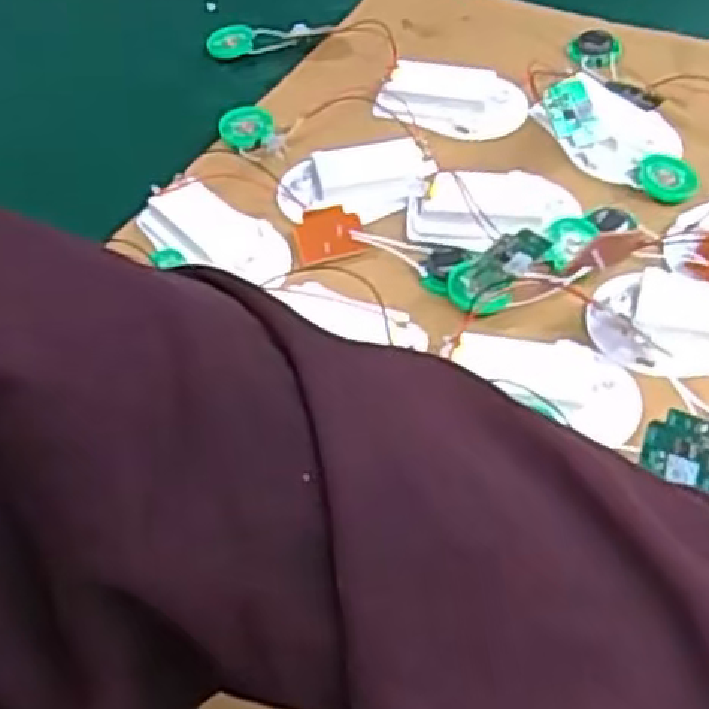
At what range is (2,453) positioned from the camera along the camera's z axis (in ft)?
0.603

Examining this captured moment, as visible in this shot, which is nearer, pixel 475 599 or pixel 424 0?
pixel 475 599

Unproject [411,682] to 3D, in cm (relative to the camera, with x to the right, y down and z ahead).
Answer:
(1.0, 5.8, 19.6)

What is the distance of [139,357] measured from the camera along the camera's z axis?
0.199 m

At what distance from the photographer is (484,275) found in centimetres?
42.9

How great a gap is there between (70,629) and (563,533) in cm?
9.3

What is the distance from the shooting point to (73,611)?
0.194 metres

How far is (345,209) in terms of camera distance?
19.11 inches

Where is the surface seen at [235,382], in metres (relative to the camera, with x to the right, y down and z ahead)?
(-0.023, 0.005, 0.205)

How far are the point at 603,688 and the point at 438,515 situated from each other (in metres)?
0.042

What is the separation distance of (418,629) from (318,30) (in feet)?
1.465

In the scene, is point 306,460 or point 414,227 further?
point 414,227

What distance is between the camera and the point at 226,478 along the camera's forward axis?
0.639 ft

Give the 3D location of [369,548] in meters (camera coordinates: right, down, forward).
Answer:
(0.003, 0.035, 0.197)

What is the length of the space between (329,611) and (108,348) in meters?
0.063

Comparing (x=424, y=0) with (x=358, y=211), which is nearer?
(x=358, y=211)

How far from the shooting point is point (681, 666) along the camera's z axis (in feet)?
0.650

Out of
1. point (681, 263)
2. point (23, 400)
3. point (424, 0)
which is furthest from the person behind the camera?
point (424, 0)

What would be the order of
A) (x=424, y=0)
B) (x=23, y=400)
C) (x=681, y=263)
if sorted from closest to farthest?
(x=23, y=400) → (x=681, y=263) → (x=424, y=0)

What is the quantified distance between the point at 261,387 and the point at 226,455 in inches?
0.64

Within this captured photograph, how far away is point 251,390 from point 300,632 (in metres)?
0.045

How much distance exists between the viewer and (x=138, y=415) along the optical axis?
0.192 meters

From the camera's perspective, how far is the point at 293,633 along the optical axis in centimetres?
19.8
